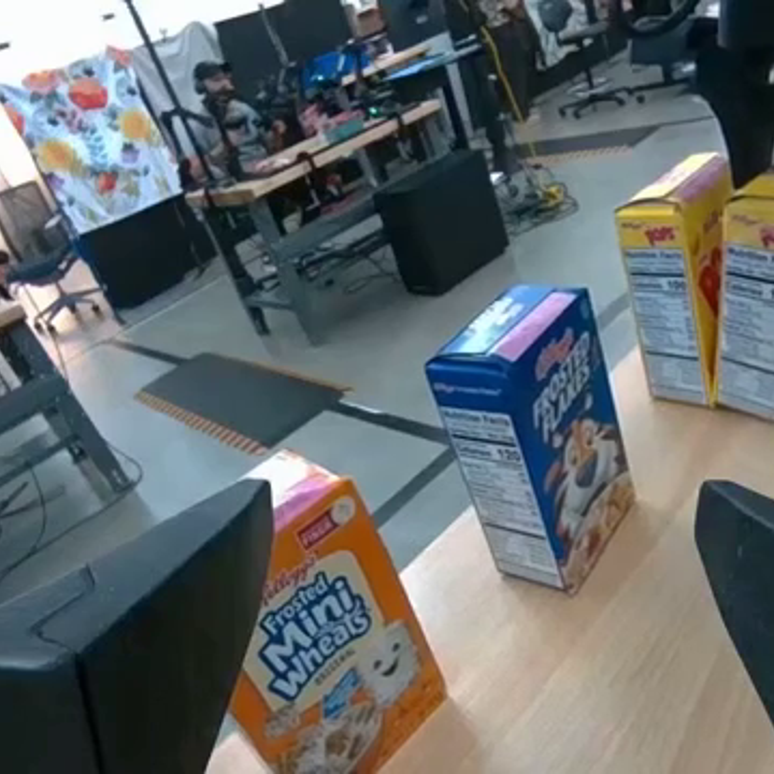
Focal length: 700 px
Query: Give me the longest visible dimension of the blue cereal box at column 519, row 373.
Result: 0.133 m
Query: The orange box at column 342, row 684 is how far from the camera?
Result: 0.248 m
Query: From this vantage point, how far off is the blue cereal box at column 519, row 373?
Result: 0.266 m
